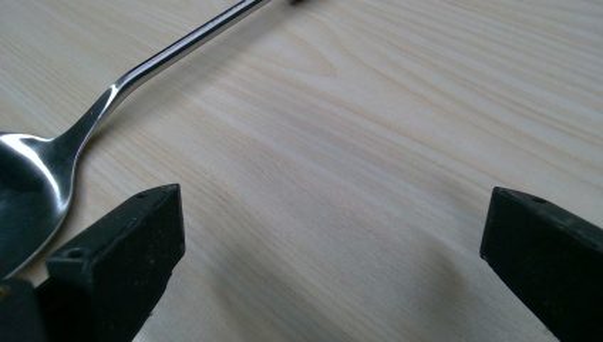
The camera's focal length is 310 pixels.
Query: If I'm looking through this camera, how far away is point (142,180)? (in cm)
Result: 12.3
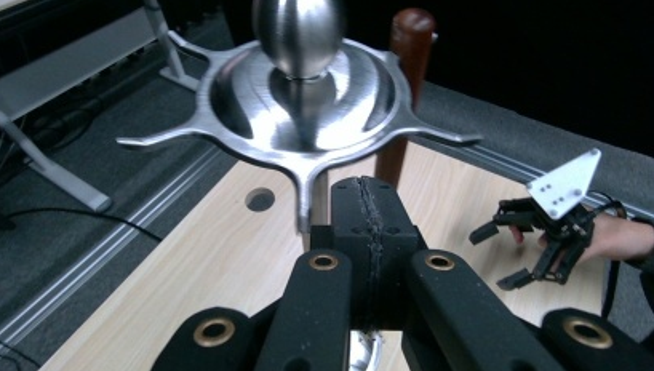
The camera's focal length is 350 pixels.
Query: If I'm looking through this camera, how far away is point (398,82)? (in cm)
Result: 13.5
